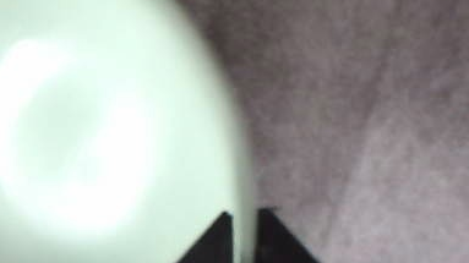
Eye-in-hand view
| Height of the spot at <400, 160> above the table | 0.0 centimetres |
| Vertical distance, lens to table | 15.4 centimetres |
